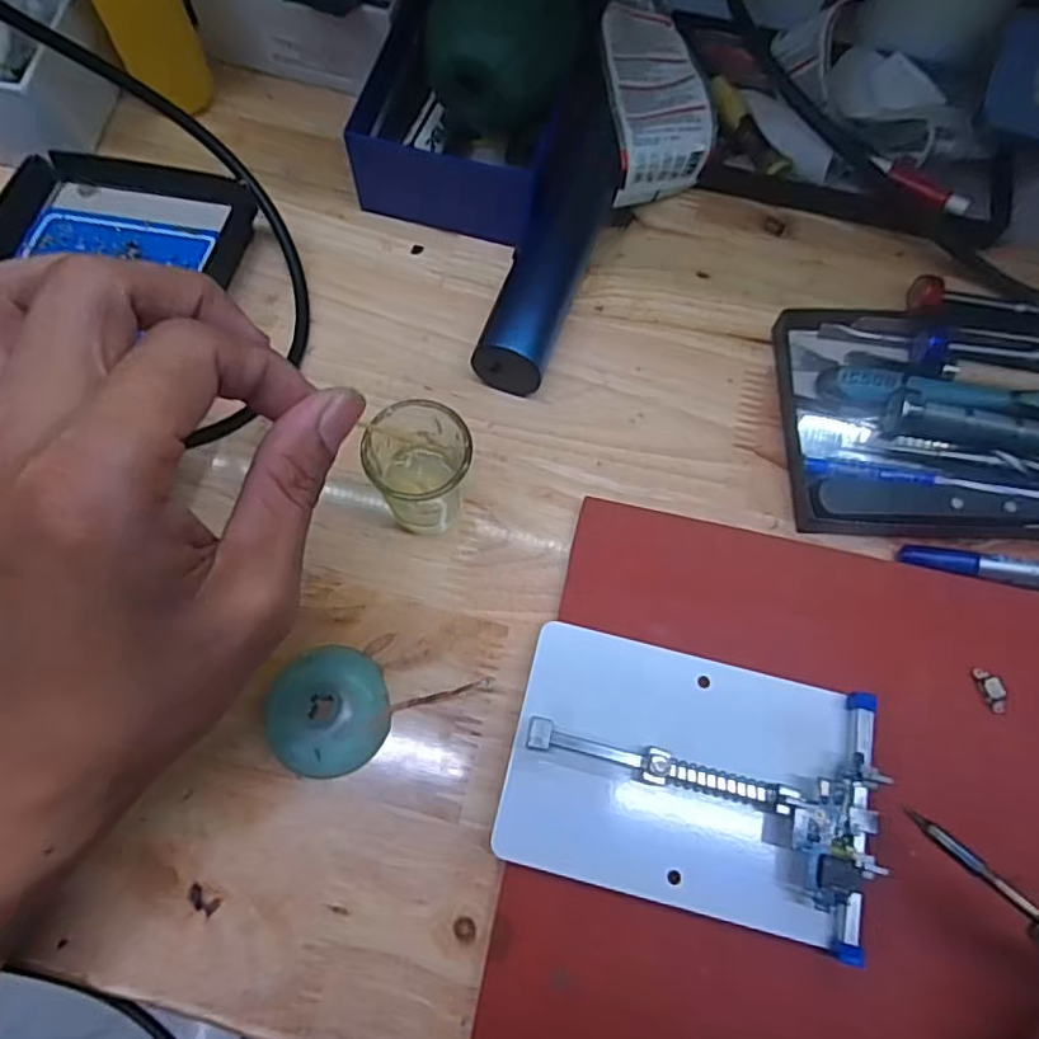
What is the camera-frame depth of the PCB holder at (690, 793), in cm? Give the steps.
Edge pixels: (503, 780), (884, 872)
True size parallel to the image plane ≈ 13.1 cm
Apparent size = √((884 − 503)² + (872 − 780)²) = 392 px
Focal length ≈ 710 px
Distance from the camera = focal length × true size / apparent size = 710 × 13.1 / 392 = 23.7 cm
